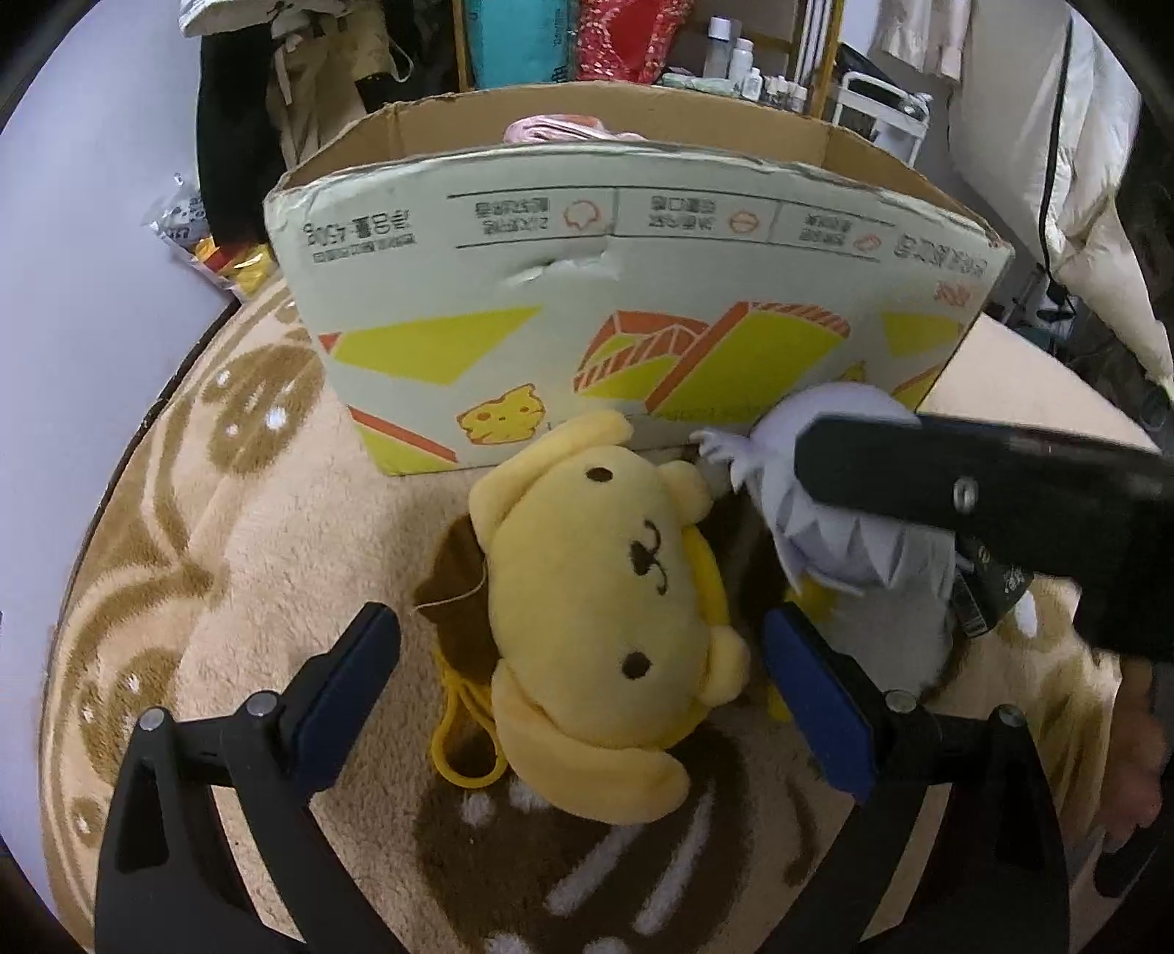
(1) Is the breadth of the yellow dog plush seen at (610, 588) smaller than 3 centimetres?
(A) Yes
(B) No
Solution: (B)
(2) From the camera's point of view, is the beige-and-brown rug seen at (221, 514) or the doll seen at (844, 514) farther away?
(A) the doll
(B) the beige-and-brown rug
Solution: (B)
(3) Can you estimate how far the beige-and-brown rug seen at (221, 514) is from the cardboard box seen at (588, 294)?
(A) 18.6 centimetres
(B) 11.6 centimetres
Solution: (A)
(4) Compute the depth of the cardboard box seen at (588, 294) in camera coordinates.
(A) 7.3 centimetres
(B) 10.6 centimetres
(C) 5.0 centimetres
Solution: (B)
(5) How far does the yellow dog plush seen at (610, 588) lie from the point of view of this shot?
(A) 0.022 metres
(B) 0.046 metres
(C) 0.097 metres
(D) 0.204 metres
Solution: (C)
